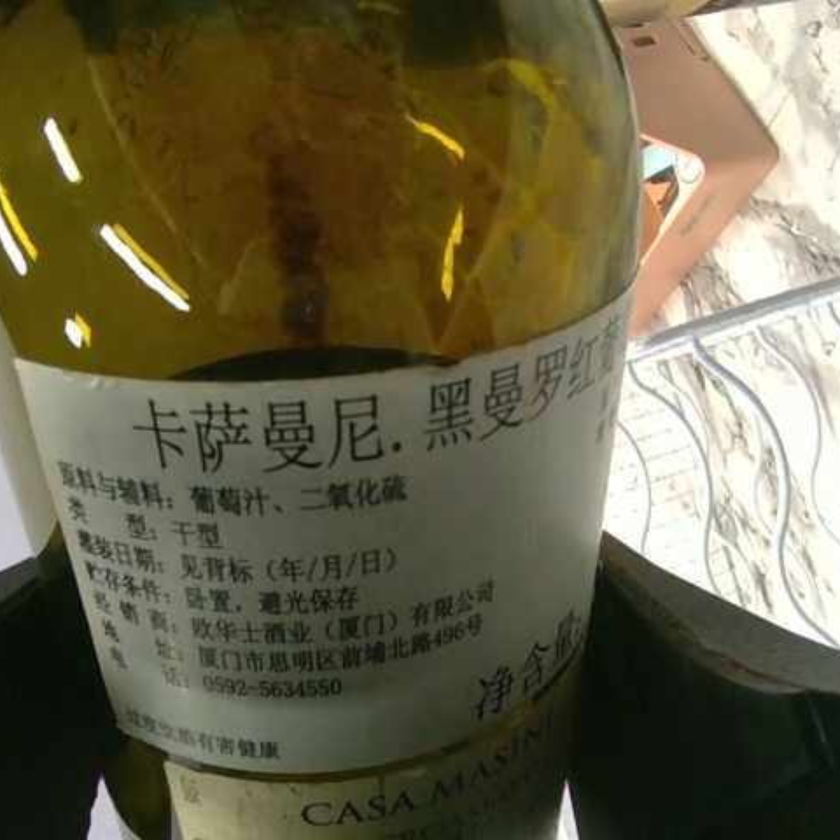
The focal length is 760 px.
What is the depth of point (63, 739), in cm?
10.6
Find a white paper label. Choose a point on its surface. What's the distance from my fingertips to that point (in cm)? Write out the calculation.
Where the fingertips would meet: pixel (340, 525), depth ≈ 14.9 cm
White paper label: pixel (331, 532), depth ≈ 6.4 cm
Forward = object depth - fingertip depth = 6.4 - 14.9 = -8.5 cm
Right of the fingertips ≈ 0.3 cm
Down from the fingertips ≈ -1.0 cm
Total distance = sqrt(forward^2 + right^2 + down^2) = sqrt((-8.5)^2 + 0.3^2 + (-1.0)^2) = 8.6 cm
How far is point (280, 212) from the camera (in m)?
0.057
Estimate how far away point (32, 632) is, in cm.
9.7
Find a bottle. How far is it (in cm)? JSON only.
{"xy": [286, 200], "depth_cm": 5.7}
